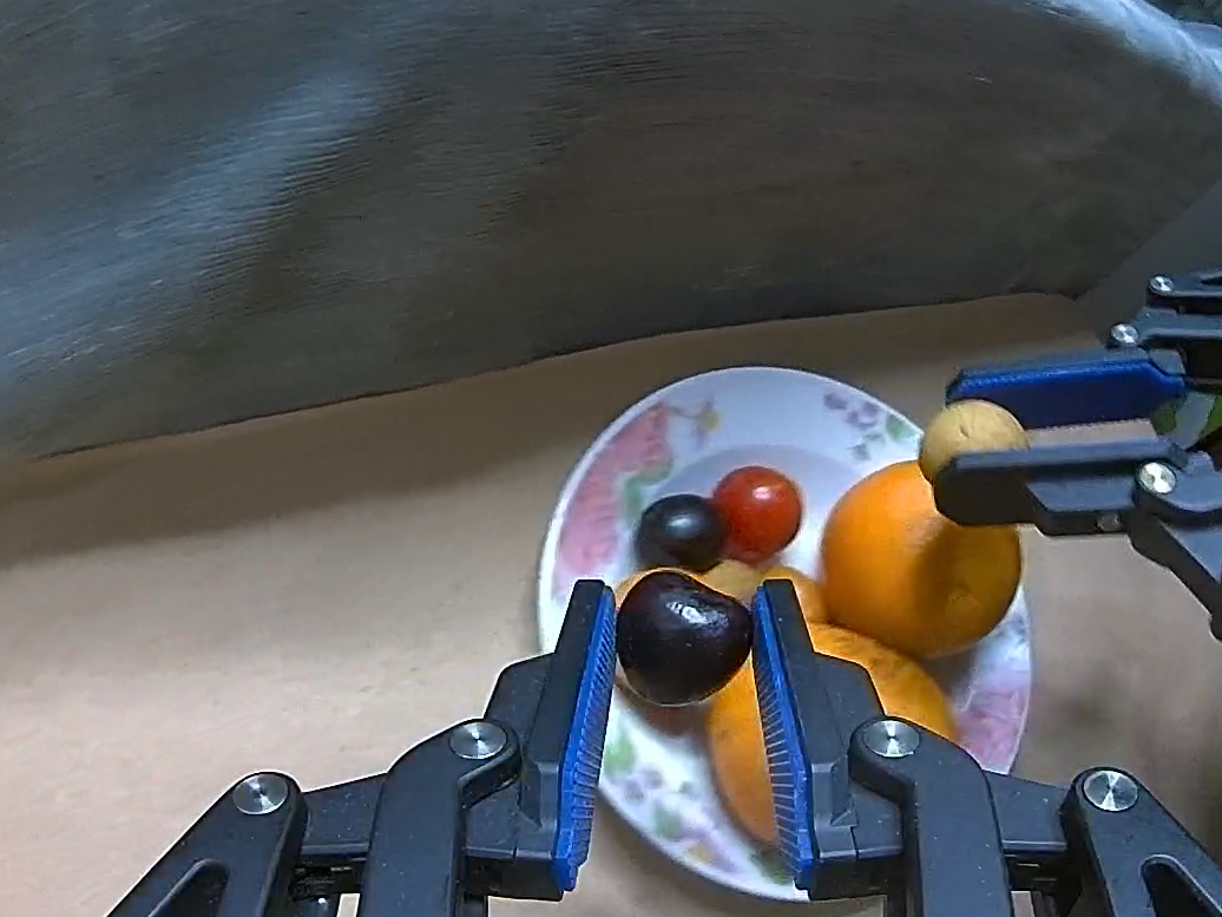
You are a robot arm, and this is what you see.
- Does sliding the floral plate at (806, 426) across to the dark round fruit at (682, 640) bring it closer to the camera or take it farther from the camera?
- closer
- Is the gripper opening of 0.011 meters too narrow to fit around the dark round fruit at (682, 640)? Yes or no?
- yes
- Centring the floral plate at (806, 426) horizontally in the frame: does it need to travel right or left?
- left
- Where is the dark round fruit at (682, 640) vertically in the frame compared to the floral plate at (806, 426), up or down?
- down
